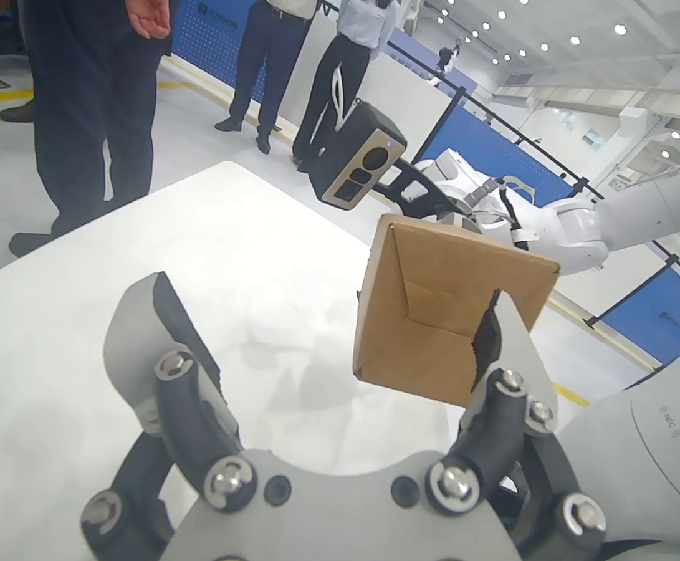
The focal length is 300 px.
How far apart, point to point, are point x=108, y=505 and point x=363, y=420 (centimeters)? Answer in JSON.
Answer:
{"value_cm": 37.0}
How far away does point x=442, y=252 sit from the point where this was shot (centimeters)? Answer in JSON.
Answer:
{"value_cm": 13.7}
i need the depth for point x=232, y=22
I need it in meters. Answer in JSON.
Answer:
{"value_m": 2.501}
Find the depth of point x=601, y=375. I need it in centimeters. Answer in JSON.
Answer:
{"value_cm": 248.3}
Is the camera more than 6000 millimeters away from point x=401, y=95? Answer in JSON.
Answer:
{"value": false}
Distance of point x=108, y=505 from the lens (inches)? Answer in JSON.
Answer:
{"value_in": 2.4}
